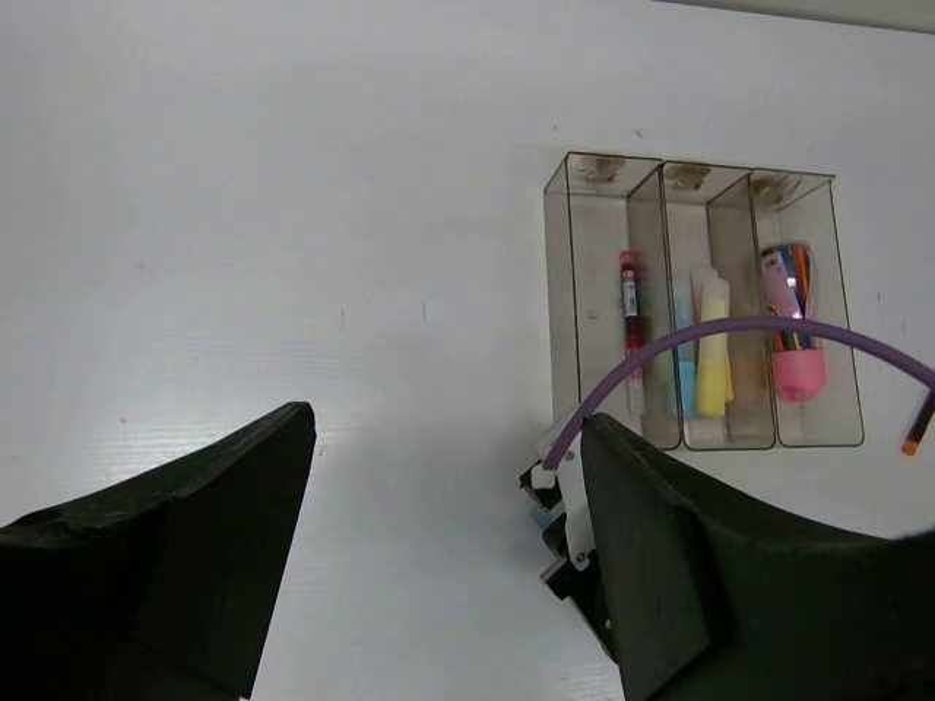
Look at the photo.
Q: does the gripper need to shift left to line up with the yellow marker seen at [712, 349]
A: No
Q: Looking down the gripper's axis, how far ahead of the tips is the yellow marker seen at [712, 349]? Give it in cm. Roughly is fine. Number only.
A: 22
